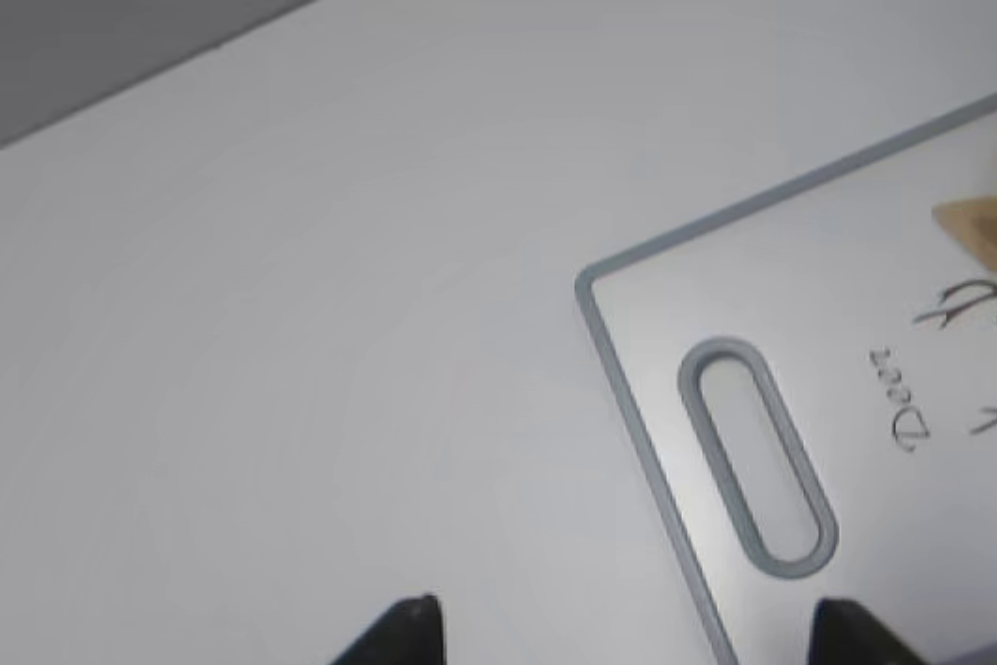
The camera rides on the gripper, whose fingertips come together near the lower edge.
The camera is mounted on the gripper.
the cutting board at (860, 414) left-right offset relative to the gripper (millimeters): right 106
forward reach from the jaw tips to the cutting board (millimeters): 267
